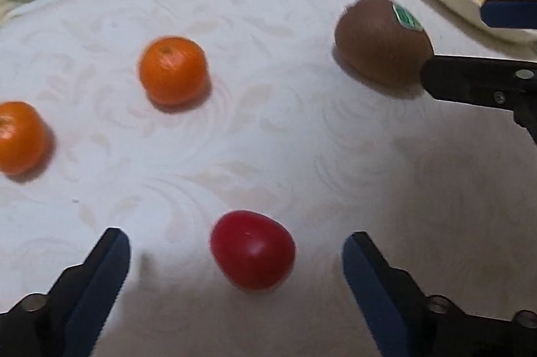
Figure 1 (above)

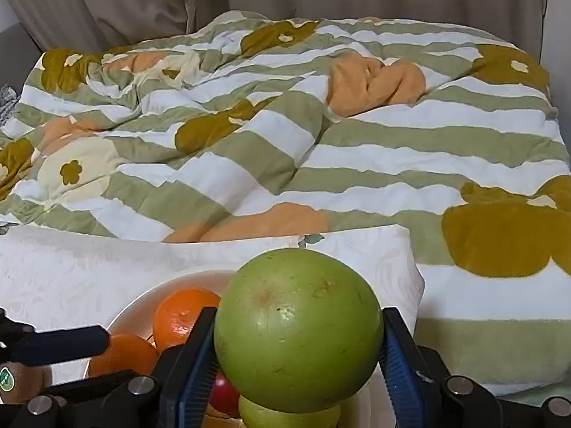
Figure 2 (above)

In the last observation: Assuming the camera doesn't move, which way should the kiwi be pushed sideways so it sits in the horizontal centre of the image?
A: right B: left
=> A: right
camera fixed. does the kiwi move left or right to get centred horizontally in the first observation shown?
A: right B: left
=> B: left
